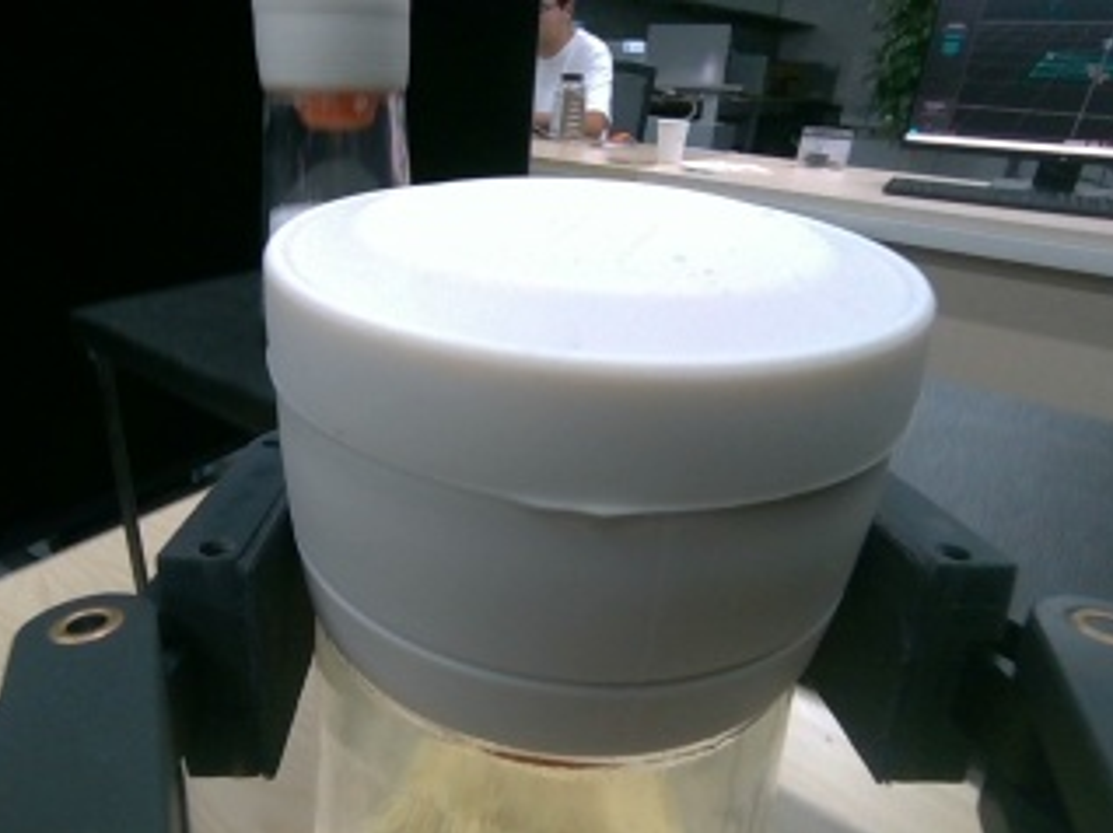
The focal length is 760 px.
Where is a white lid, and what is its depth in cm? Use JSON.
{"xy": [628, 309], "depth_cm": 5.4}
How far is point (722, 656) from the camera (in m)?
0.061
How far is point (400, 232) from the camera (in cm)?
6.9
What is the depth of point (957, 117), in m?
1.852
